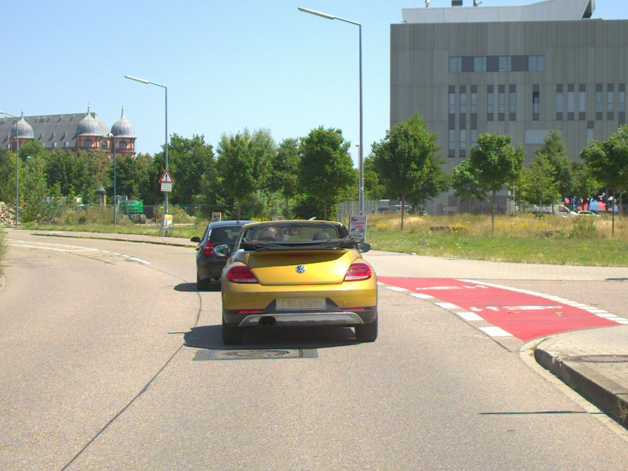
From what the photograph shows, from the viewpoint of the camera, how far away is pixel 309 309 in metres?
16.2

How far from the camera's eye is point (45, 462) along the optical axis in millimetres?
9197

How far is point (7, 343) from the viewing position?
706 inches

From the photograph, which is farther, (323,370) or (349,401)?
(323,370)

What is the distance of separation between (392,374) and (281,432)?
3.68 meters

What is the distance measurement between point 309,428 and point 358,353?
5.66 metres

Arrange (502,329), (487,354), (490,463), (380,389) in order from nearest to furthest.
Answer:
(490,463)
(380,389)
(487,354)
(502,329)

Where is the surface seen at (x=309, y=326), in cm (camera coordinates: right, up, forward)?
(-5, -98, 1643)

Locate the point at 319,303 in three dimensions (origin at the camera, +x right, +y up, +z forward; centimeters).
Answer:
(6, -73, 1641)

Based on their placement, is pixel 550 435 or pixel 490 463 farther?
pixel 550 435

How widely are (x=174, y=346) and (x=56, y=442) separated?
7190 millimetres

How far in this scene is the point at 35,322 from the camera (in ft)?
70.8

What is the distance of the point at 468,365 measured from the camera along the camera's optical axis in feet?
48.1

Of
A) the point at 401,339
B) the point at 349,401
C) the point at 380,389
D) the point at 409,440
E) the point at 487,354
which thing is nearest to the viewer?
the point at 409,440

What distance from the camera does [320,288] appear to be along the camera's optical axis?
1642 cm

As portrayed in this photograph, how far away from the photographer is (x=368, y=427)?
420 inches

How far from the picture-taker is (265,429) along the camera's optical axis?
10574 mm

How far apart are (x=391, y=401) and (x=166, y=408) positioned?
5.79 ft

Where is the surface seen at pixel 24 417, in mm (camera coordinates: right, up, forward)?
(-2131, -1332, 11261)

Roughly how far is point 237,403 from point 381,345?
5.06 meters

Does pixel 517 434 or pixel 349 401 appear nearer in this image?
pixel 517 434

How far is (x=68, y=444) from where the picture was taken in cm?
987

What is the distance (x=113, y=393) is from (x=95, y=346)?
15.6ft
